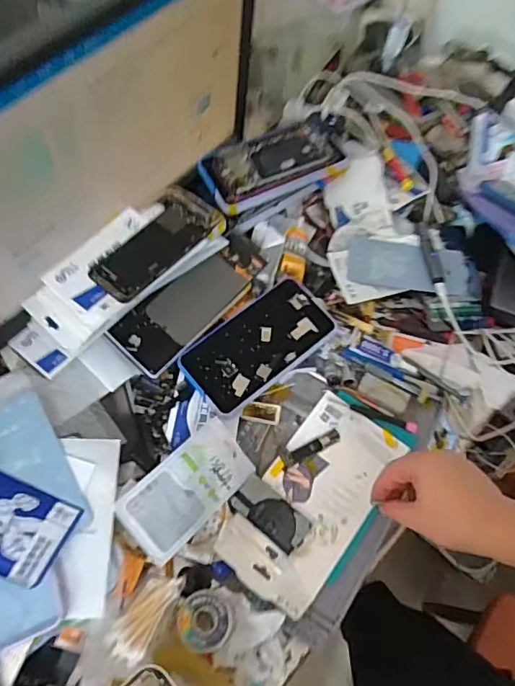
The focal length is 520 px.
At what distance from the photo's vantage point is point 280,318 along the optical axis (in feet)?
2.155

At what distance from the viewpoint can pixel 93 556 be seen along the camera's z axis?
512 millimetres

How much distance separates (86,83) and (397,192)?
44.4 centimetres

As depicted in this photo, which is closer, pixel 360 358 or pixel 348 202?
pixel 360 358

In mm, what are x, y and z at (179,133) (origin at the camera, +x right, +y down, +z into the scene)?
(-95, -255, 632)

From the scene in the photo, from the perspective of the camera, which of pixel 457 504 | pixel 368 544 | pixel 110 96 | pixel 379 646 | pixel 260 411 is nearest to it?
pixel 457 504

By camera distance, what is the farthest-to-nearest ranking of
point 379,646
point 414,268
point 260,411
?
point 379,646, point 414,268, point 260,411

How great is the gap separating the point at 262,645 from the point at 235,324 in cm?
35.6

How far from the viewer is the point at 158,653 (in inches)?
19.80

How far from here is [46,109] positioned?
1.474 ft

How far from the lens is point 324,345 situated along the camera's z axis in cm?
65.5

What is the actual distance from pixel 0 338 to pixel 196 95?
1.193ft

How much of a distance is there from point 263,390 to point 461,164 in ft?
1.559

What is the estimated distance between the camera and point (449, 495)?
449mm

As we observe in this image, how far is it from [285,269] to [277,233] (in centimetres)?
5.9

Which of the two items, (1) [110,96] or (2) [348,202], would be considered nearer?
(1) [110,96]

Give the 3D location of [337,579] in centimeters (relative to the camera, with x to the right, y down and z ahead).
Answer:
(8.5, 25.2, 55.3)

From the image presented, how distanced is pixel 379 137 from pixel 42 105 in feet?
1.642

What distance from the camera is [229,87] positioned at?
0.642 metres

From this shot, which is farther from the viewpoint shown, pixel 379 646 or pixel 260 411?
pixel 379 646

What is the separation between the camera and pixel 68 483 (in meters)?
0.530

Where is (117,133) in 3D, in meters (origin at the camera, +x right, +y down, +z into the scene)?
(-0.148, -0.221, 0.548)

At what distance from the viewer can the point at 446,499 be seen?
17.65 inches
